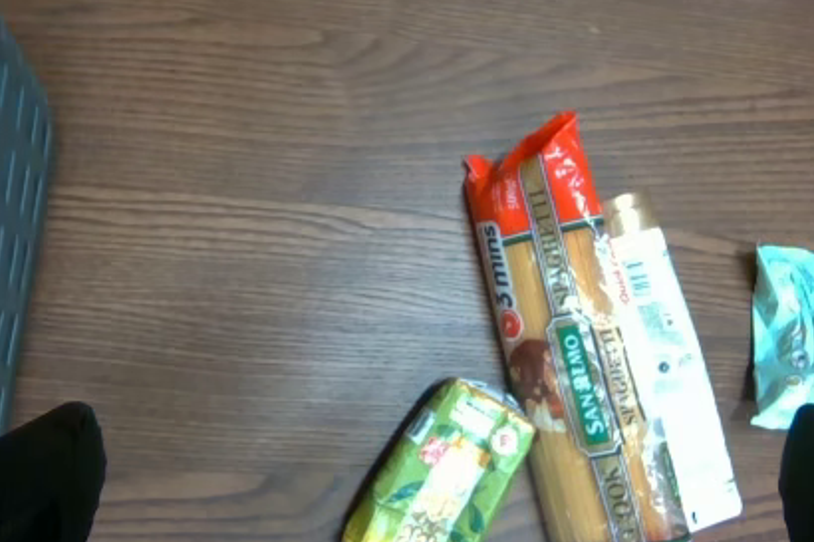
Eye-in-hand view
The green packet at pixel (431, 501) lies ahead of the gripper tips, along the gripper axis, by 7.0 inches.
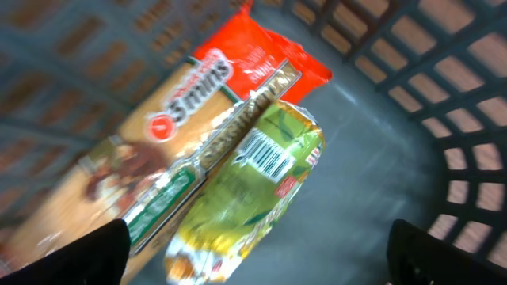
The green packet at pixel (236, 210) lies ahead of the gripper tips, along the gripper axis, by 2.0 inches.
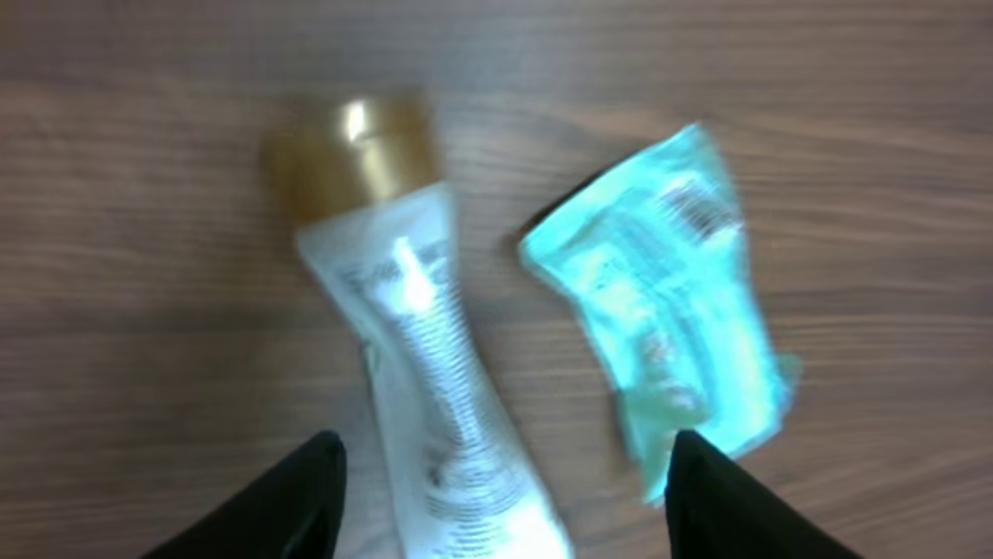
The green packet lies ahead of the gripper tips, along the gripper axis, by 3.8 inches.
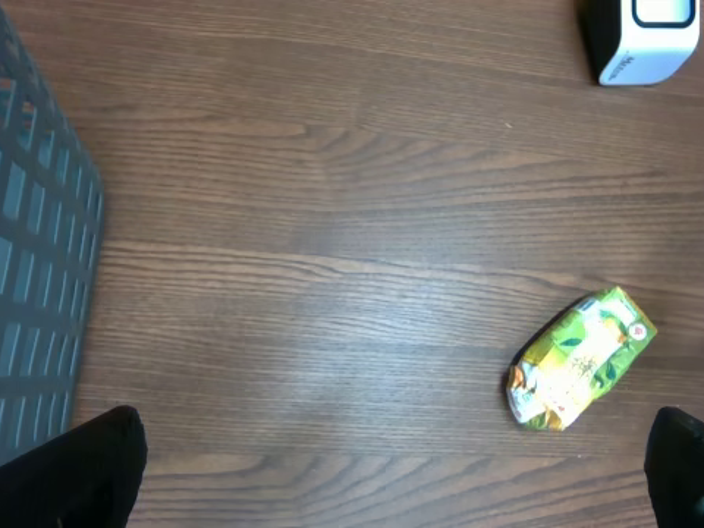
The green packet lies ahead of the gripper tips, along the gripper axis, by 9.6 inches.
